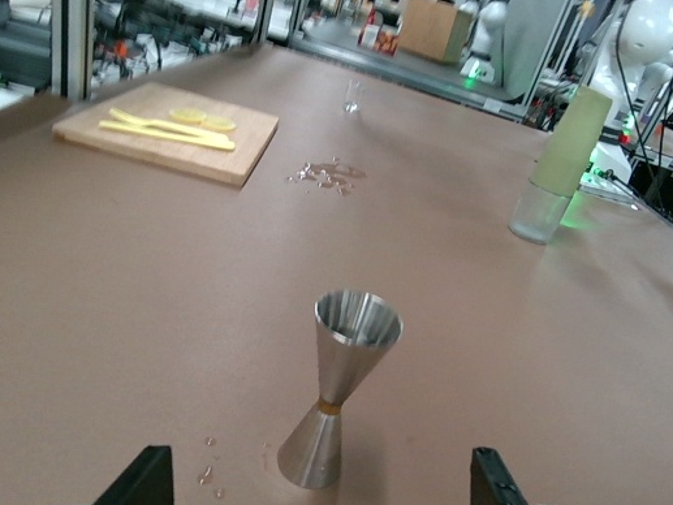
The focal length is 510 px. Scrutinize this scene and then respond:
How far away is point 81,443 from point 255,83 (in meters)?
1.065

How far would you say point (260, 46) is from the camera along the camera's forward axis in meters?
1.778

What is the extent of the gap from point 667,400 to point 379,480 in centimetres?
34.5

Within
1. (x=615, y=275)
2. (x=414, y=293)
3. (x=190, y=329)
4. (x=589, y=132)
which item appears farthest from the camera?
(x=615, y=275)

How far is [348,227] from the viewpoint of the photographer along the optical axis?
64.5 centimetres

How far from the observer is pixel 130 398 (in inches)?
12.86

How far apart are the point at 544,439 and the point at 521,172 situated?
0.906m

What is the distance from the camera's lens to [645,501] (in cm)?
35.7

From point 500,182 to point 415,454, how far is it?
0.812 meters

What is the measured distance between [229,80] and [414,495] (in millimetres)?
1074

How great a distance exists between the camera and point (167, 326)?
0.397m

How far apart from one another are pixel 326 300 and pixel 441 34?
332.7cm

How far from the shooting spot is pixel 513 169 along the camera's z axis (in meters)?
1.177

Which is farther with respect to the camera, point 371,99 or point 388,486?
point 371,99

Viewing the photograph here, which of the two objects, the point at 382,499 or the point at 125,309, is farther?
the point at 125,309

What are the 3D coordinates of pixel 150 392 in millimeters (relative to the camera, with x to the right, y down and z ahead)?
(-123, 93, 335)

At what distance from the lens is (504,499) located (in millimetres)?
115

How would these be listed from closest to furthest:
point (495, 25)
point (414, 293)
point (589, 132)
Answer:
point (414, 293) → point (589, 132) → point (495, 25)

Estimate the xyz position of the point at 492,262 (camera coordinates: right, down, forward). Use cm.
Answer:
(21.1, 1.3, 67.1)

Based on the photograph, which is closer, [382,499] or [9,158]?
[382,499]

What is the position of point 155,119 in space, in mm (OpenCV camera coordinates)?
(-264, -195, 750)

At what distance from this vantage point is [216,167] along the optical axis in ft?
2.151

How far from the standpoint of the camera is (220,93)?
1.055 metres
